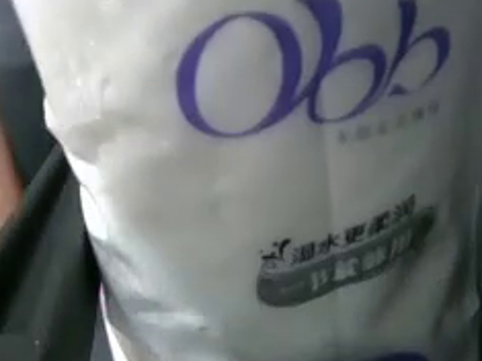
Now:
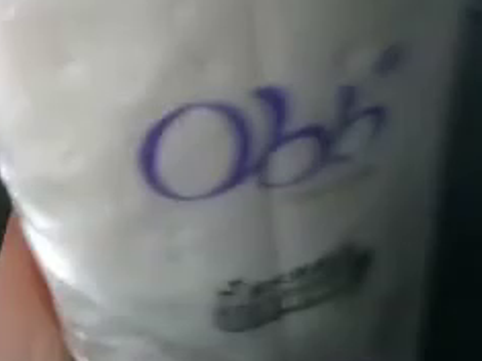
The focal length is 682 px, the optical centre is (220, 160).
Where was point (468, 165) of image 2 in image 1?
hidden
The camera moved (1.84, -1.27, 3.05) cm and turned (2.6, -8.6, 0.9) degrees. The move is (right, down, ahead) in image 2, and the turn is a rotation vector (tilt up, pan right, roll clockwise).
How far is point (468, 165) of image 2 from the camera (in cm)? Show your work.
In image 1: hidden, so can't triangulate
Depth ≈ 24.2 cm
